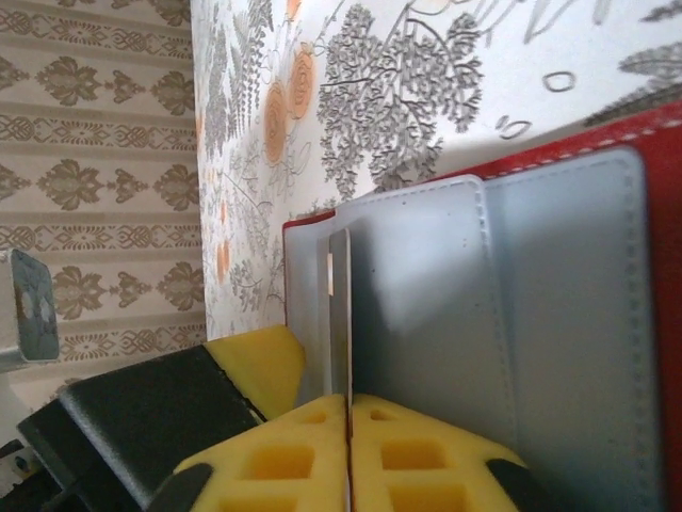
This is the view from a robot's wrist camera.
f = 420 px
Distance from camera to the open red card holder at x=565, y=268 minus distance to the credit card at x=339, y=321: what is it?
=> That's about -43 mm.
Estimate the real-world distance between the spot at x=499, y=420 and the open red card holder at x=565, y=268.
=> Best guess: 31 mm.
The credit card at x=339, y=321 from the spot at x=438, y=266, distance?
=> That's roughly 31 mm.
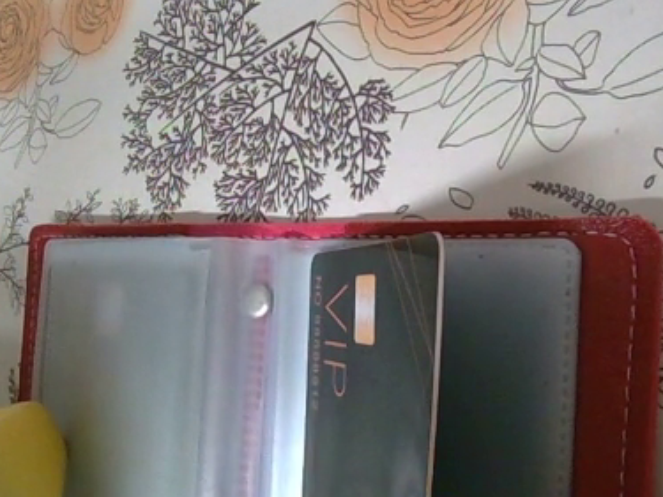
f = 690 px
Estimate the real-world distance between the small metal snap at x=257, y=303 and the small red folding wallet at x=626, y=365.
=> Best guess: 71 mm.
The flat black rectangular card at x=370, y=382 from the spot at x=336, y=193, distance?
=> That's roughly 42 mm.
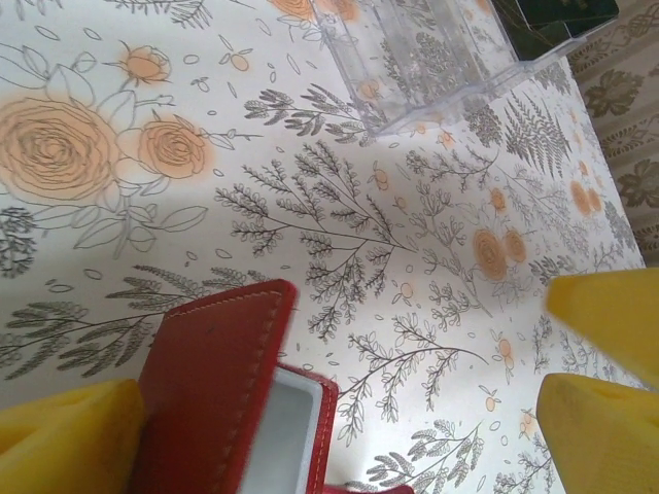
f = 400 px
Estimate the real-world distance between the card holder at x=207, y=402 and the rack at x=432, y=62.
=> Best guess: 316 mm.
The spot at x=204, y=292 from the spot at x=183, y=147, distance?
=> That's roughly 63 mm.
